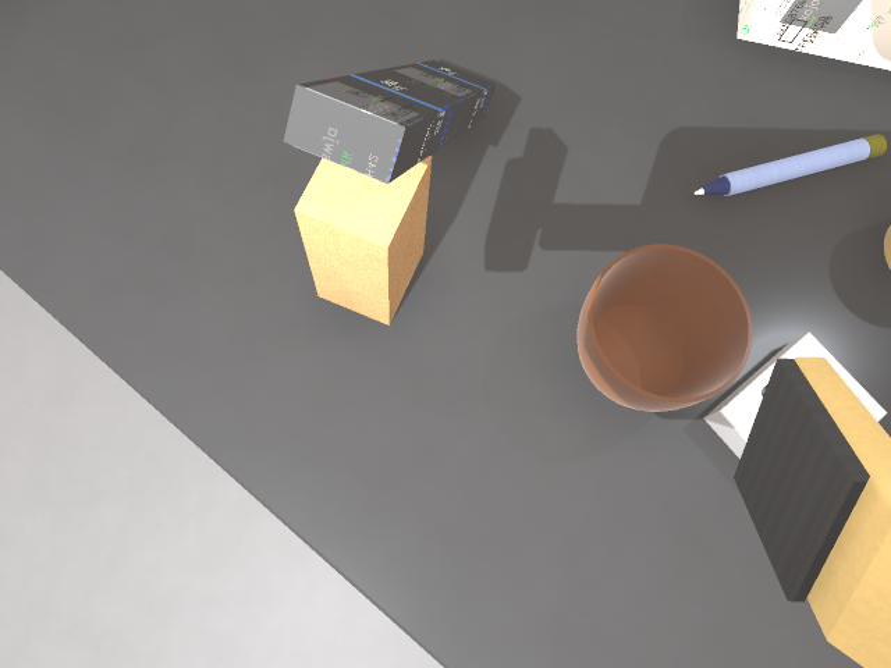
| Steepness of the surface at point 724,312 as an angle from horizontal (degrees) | 86 |
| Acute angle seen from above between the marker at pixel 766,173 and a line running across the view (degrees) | 18 |
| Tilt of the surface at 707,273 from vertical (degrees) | 2 |
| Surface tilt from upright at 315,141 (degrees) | 46 |
